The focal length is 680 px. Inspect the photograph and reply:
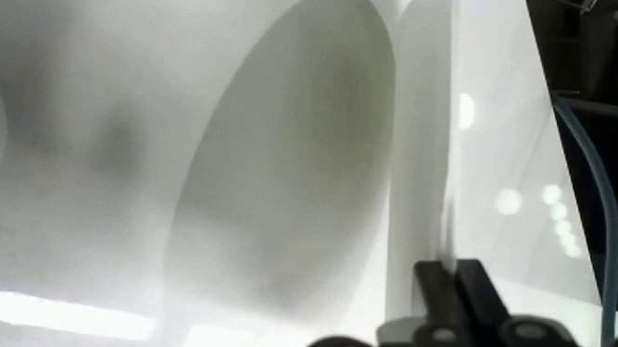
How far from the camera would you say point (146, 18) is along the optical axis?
0.164 m

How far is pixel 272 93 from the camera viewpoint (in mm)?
213

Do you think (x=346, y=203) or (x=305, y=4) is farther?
(x=346, y=203)

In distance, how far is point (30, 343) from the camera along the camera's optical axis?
152 mm

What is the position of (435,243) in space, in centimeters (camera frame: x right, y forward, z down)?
(3.1, 16.2, 1.7)

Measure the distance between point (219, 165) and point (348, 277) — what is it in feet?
0.359

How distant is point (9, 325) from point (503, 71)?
1.134 ft

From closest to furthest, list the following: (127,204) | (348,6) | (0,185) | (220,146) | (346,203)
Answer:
(0,185) < (127,204) < (220,146) < (348,6) < (346,203)

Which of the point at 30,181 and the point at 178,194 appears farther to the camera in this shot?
the point at 178,194

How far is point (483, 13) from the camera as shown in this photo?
36.5 cm

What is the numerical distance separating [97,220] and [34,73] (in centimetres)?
3.9

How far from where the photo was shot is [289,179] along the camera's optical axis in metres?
0.232

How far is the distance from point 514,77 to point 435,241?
31.7cm

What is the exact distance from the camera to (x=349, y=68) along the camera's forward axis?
0.825ft

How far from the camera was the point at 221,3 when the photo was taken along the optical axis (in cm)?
18.6

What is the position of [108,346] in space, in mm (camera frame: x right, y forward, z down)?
(-52, 174, 45)

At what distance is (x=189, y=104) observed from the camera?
0.182 meters

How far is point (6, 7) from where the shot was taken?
134 millimetres

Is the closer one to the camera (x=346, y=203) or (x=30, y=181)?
(x=30, y=181)

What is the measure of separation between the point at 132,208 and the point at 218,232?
3.7 cm

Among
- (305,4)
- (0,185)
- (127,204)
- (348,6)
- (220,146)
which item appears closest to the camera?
(0,185)

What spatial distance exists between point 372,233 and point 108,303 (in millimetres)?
149

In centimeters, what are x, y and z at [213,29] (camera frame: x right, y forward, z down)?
(-2.5, 18.5, -3.8)
